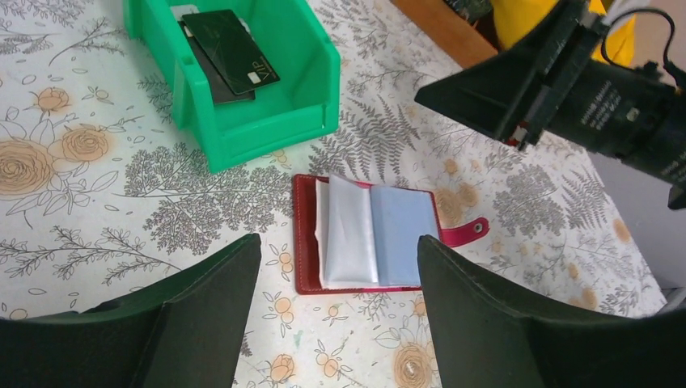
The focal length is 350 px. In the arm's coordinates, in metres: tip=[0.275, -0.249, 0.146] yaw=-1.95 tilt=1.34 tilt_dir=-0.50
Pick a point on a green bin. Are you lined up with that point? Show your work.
Green bin: at (267, 121)
Going straight down, the gripper lands at: (257, 292)
Gap right in the image ≈ -0.020 m, ignoring height (the point only appears right of the landing spot because of the viewpoint)
Gap up in the image ≈ 0.114 m
Image right, in the arm's axes = (cos(yaw), sin(yaw)) = (cos(-1.95), sin(-1.95)) = (-0.370, -0.929)
Image up, in the arm's axes = (-sin(yaw), cos(yaw)) = (0.929, -0.370)
Move = gap right * image right + gap up * image up = -0.020 * (-0.370, -0.929) + 0.114 * (0.929, -0.370) = (0.113, -0.024) m
Target = tip + move = (0.275, -0.249) + (0.113, -0.024) = (0.388, -0.273) m
Distance to move = sqrt(0.113^2 + (-0.024)^2) = 0.116 m
Lined up (within 0.02 m)? 0.116 >= 0.02, so no
